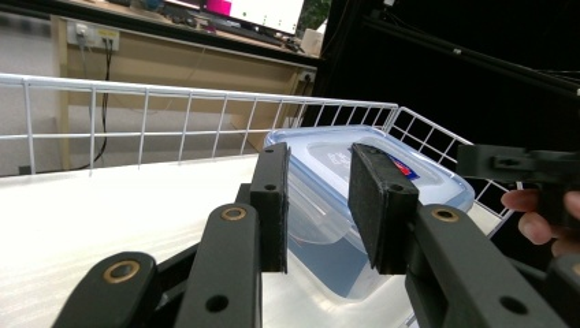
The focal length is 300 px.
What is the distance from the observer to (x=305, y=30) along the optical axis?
6.626ft

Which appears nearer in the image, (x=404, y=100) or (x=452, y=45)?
(x=452, y=45)

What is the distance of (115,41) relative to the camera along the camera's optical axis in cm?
119.9

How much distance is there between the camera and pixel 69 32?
109.1 centimetres

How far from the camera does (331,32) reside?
1.412 m

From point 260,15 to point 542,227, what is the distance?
1.953m

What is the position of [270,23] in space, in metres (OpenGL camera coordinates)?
(-0.129, 0.909, -1.915)

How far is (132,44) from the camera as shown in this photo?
1253 millimetres

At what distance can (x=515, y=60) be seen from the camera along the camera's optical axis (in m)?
1.041

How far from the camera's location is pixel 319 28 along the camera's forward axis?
205.0 cm

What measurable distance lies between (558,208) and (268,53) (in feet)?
4.228

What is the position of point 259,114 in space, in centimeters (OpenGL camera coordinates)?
(-22.4, 36.4, -215.4)

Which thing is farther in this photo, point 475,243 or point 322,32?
point 322,32

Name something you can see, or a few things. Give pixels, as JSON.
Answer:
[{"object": "clear lidded box", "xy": [423, 187]}]

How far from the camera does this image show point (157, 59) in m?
1.357

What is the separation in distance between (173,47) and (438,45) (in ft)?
3.703

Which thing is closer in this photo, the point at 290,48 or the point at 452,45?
the point at 452,45

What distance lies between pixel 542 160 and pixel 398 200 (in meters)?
0.169
